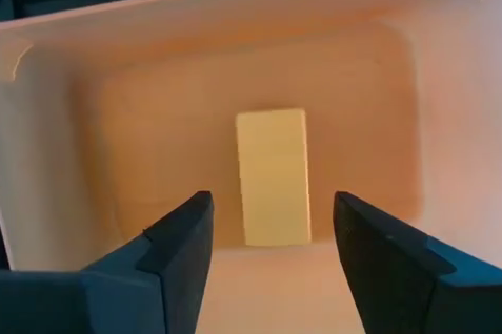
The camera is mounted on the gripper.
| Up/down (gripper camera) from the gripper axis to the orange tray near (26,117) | Up. |
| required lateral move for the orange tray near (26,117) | Left. |
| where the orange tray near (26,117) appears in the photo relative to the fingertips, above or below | Above. |
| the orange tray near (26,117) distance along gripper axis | 4.0 centimeters. |
